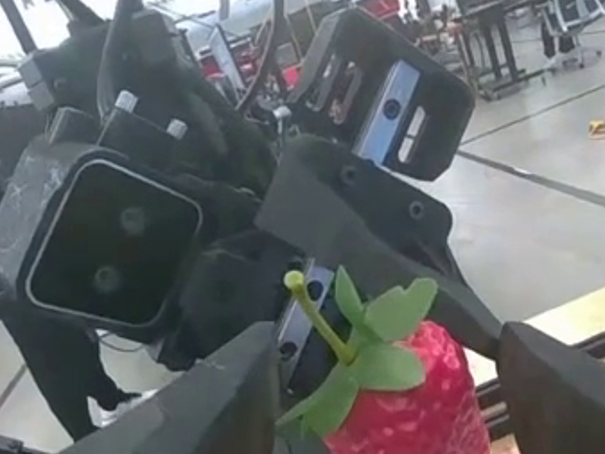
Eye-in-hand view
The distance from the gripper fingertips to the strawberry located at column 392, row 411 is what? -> 1.1 cm
